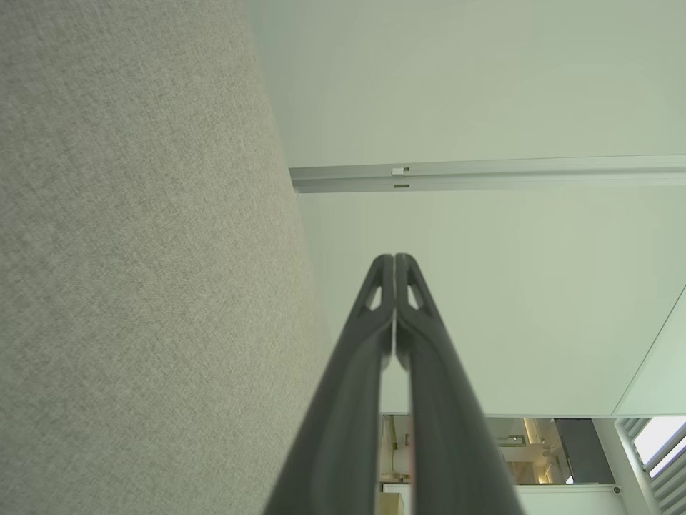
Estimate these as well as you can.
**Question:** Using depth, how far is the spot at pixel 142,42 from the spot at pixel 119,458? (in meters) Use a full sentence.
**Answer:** The segment joining the spot at pixel 142,42 and the spot at pixel 119,458 has a length of 0.217m.

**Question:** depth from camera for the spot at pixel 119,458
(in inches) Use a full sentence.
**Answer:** The camera sees the spot at pixel 119,458 at a depth of 7.3in.

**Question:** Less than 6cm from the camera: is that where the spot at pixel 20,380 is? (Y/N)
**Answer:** N

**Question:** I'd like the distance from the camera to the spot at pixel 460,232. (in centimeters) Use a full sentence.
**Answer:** The camera sees the spot at pixel 460,232 at a depth of 80.3cm.

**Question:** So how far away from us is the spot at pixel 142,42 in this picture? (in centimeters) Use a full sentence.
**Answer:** From the lens, the spot at pixel 142,42 is about 19.1cm away.

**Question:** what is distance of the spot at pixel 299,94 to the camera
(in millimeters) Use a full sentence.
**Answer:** The spot at pixel 299,94 has a depth from the camera of 666mm.

